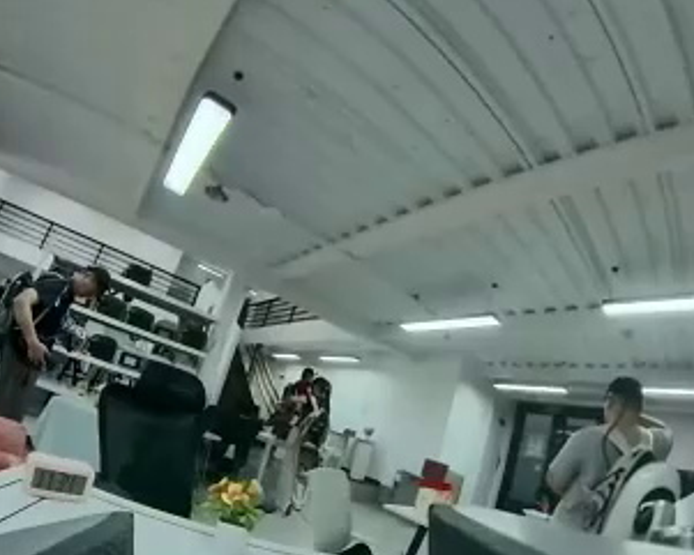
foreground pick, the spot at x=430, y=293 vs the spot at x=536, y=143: spot at x=536, y=143
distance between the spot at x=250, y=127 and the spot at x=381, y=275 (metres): 2.19
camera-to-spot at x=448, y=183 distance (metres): 2.60
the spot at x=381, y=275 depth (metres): 4.04
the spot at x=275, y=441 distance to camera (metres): 3.52
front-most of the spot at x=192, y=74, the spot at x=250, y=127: spot at x=192, y=74
